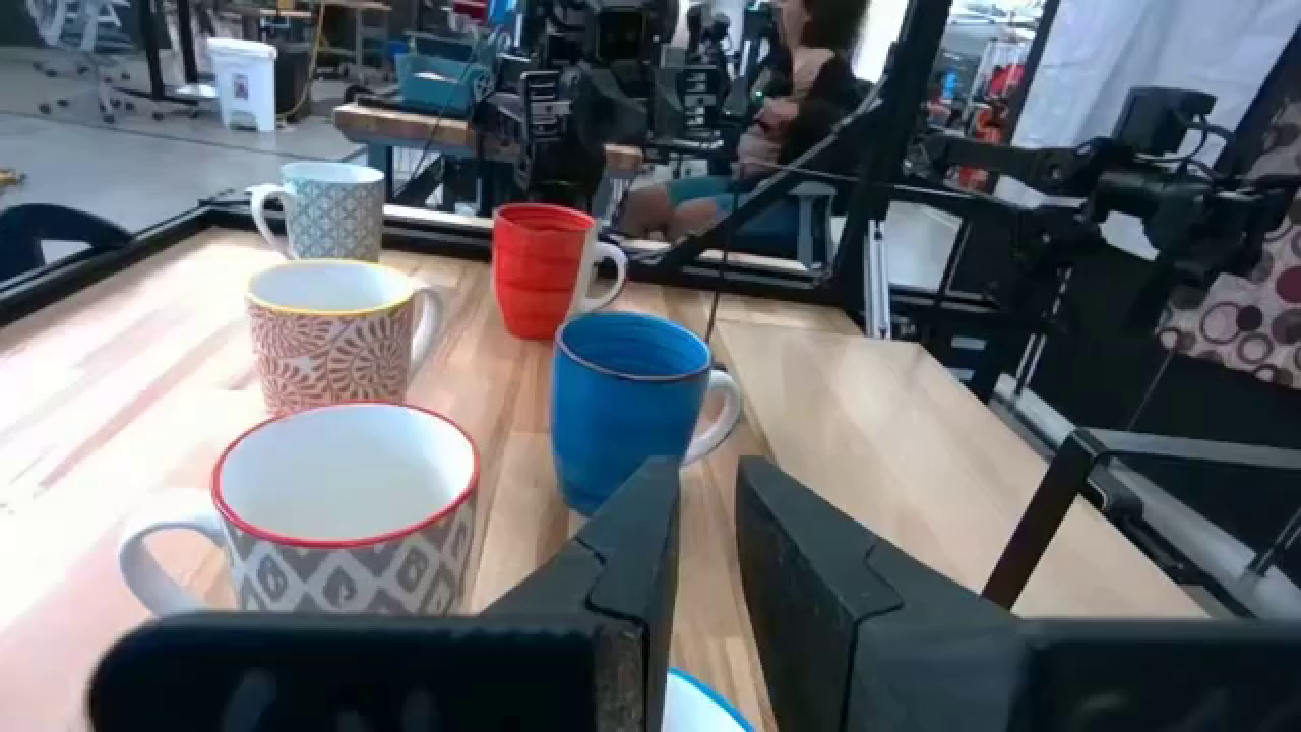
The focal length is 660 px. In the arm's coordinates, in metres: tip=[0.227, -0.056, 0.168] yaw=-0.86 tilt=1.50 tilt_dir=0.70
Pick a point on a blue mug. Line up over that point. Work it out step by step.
Blue mug: pixel (631, 407)
Going straight down, the gripper lands: below the image
Error right in the image: about -0.010 m
Error up in the image: about 0.206 m
Image right, in the arm's axes = (cos(yaw), sin(yaw)) = (cos(-0.86), sin(-0.86)) = (0.652, -0.758)
Image up, in the arm's axes = (-sin(yaw), cos(yaw)) = (0.758, 0.652)
Move = error right * image right + error up * image up = -0.010 * (0.652, -0.758) + 0.206 * (0.758, 0.652) = (0.150, 0.142) m
Target = tip + move = (0.227, -0.056) + (0.150, 0.142) = (0.377, 0.086) m
Distance to move = sqrt(0.150^2 + 0.142^2) = 0.207 m
Already lined up (within 0.02 m)? 0.207 >= 0.02, so no
